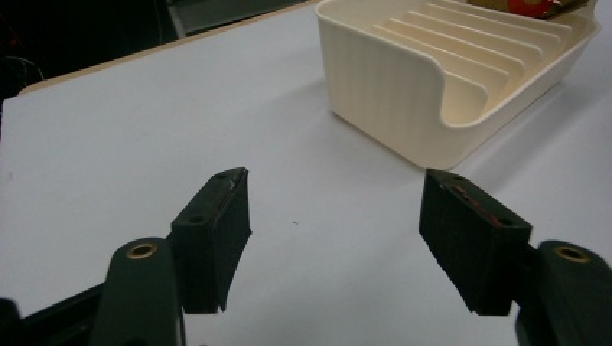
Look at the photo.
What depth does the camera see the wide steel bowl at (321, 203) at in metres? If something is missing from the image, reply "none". none
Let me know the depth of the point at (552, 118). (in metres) It's about 0.276 m away.
